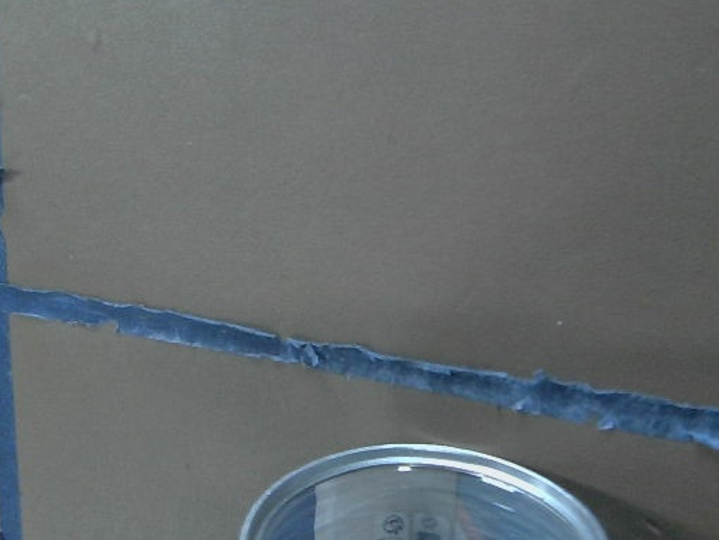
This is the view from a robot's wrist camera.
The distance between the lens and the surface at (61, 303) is 20.8 centimetres.
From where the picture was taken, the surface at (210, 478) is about 20.0 centimetres away.
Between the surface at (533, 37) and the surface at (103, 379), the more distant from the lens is the surface at (103, 379).
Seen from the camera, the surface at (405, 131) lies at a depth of 16.0 centimetres.
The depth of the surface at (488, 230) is 15.7 centimetres.
